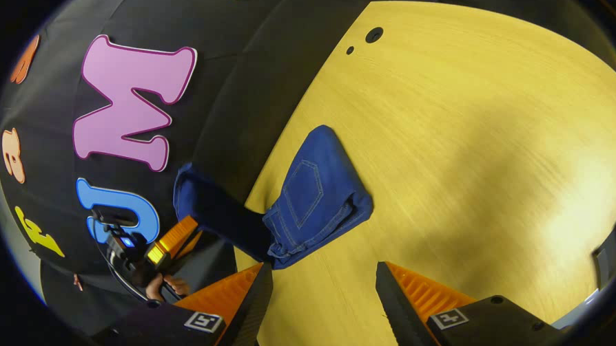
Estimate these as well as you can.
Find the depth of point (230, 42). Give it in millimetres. 428 millimetres
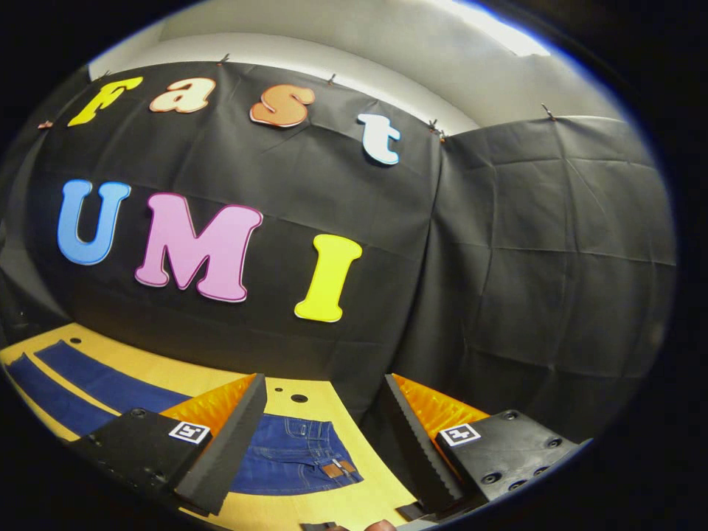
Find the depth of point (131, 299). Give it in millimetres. 497 millimetres
